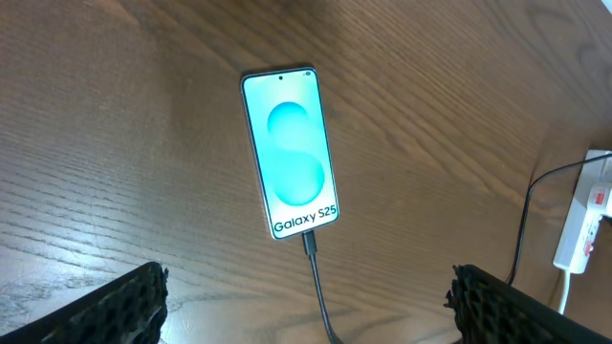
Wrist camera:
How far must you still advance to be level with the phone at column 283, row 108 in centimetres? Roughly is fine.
19 cm.
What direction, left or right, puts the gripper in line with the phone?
Left.
